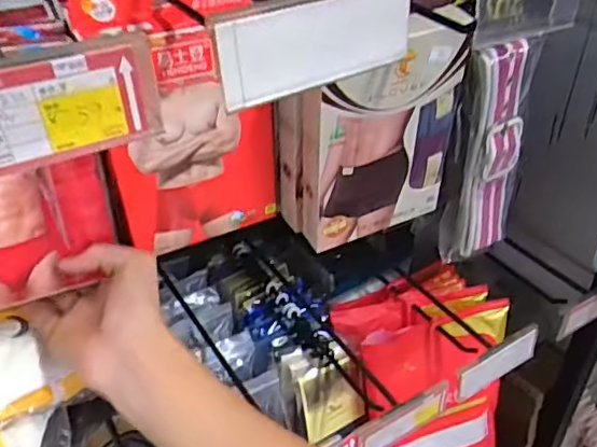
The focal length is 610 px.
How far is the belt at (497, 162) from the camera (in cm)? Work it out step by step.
Endpoints: (502, 43), (482, 250)
Physical size: about 19.4 cm
Apparent size = sqrt((502 - 482)^2 + (250 - 43)^2) = 208 px
Depth = focal length * physical size / apparent size = 610 * 19.4 / 208 = 56.9 cm
